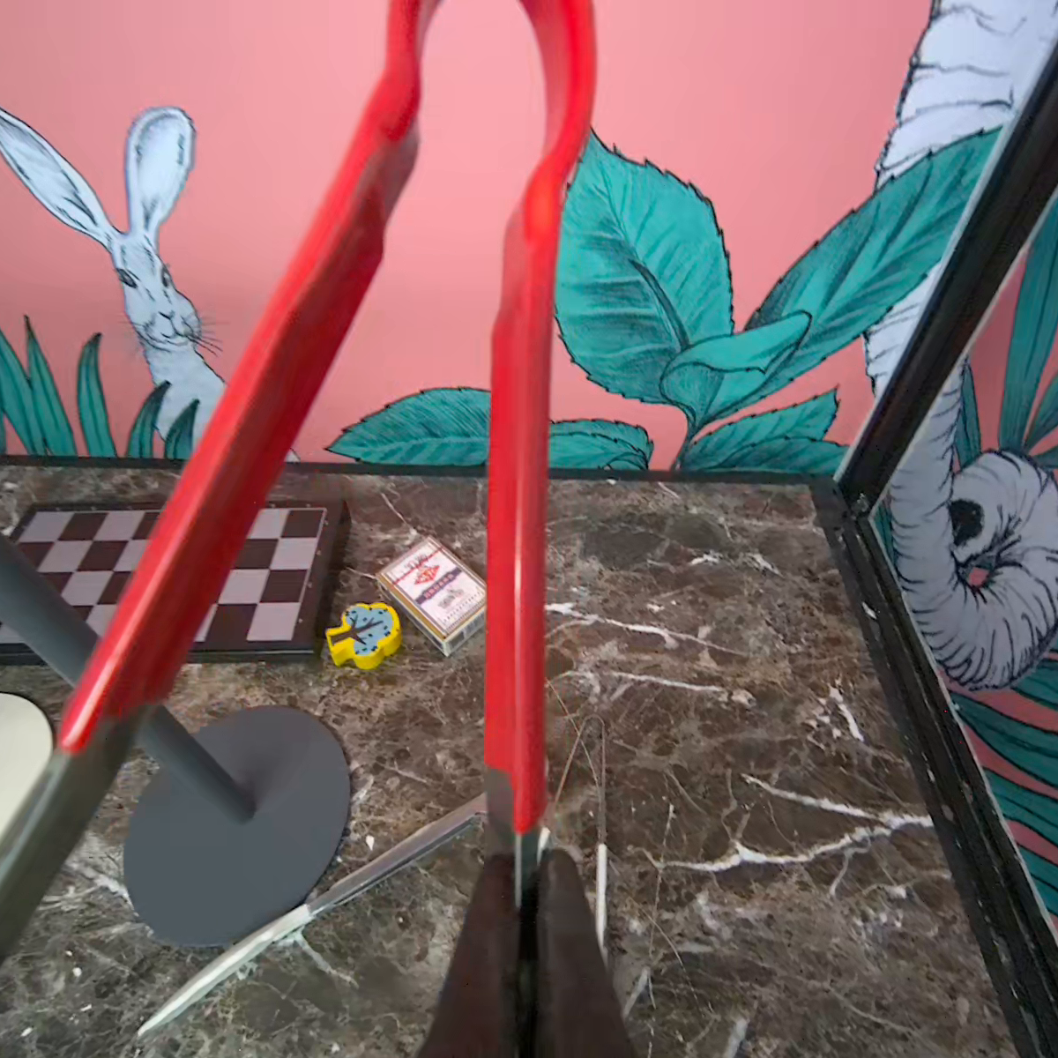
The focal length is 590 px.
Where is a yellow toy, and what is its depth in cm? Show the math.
Pixel: (364, 641)
Opposite edges: (326, 638), (401, 635)
Span in pixels = sqrt((401 - 326)^2 + (638 - 635)^2) = 75 px
Actual span ≈ 5.8 cm
Distance = focal length * actual span / span in pixels = 590 * 5.8 / 75 = 45.6 cm
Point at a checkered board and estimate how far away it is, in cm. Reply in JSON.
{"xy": [82, 541], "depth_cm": 50.1}
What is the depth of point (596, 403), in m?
0.584
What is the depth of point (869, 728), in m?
0.424
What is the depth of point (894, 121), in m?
0.410
